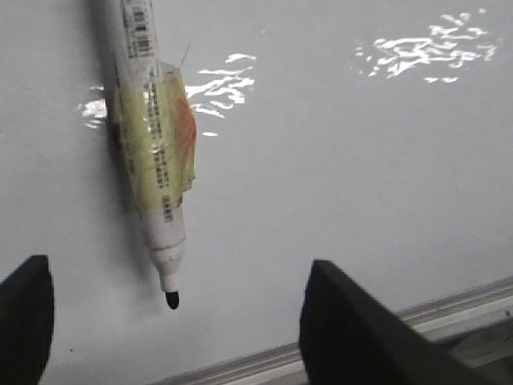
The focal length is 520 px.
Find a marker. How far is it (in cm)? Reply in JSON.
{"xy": [151, 112], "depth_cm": 17.2}
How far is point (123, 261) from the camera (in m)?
0.204
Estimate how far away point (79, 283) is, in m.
0.201
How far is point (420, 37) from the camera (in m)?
0.223
